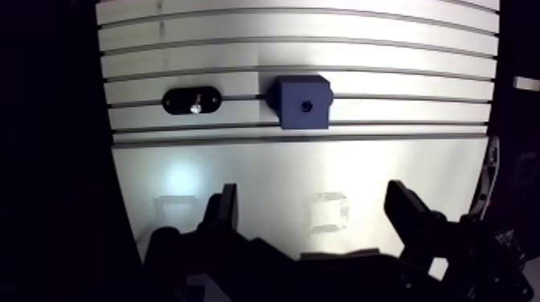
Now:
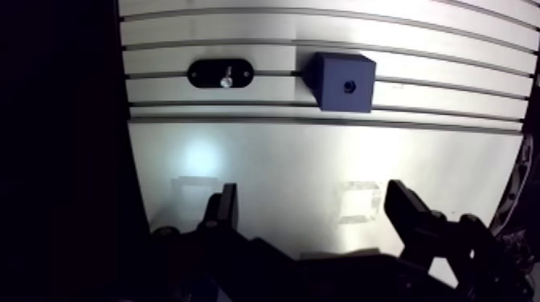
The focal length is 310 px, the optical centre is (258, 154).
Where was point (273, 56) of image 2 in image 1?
[238, 82]
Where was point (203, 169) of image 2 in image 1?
[182, 189]
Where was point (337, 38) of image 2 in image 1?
[295, 61]
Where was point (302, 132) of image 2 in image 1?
[269, 150]
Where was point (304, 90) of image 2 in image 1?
[268, 111]
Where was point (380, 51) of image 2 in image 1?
[337, 70]
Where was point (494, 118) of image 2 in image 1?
[457, 124]
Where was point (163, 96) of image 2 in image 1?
[142, 123]
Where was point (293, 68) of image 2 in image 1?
[257, 92]
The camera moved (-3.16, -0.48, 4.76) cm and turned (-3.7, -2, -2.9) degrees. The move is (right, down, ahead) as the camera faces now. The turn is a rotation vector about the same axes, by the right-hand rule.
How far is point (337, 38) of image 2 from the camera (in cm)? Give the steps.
Match in image 1: (295, 61)
Lens distortion: too large to triangulate
Estimated depth ≈ 43.9 cm
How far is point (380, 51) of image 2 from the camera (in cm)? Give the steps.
Match in image 1: (337, 70)
Lens distortion: too large to triangulate
Estimated depth ≈ 44.6 cm
